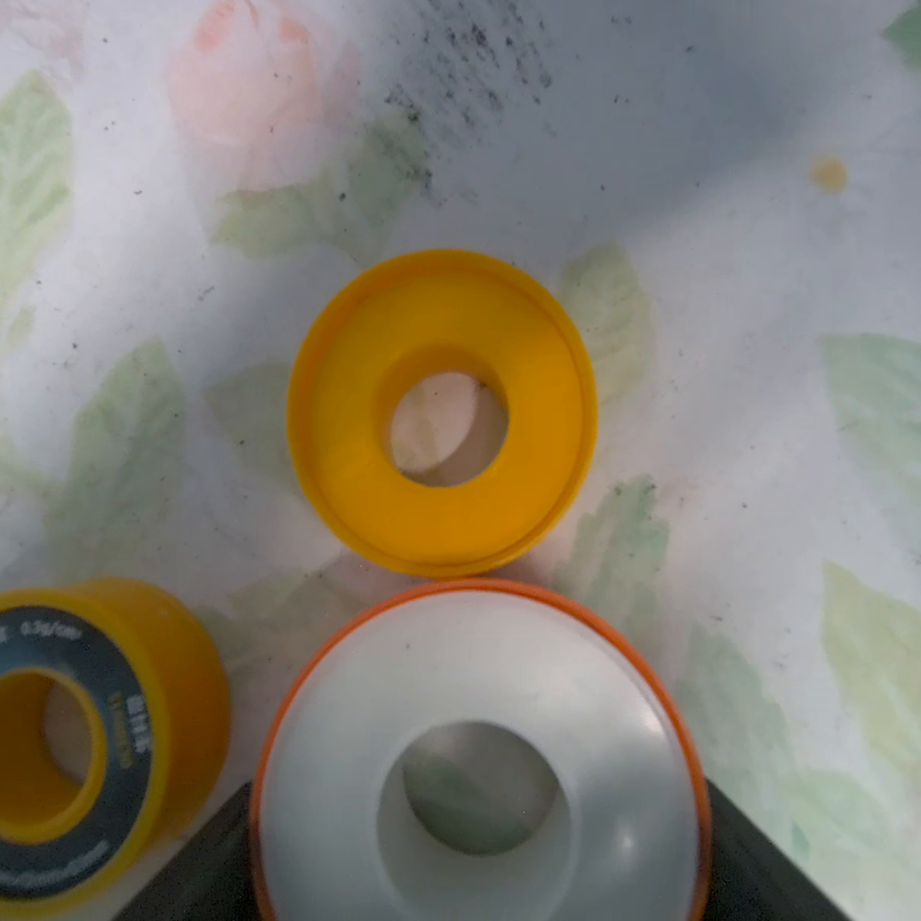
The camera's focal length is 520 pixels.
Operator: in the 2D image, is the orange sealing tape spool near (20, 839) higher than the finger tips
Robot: no
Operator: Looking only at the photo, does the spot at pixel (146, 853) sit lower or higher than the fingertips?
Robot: lower
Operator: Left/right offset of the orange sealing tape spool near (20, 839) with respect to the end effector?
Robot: left 80 mm
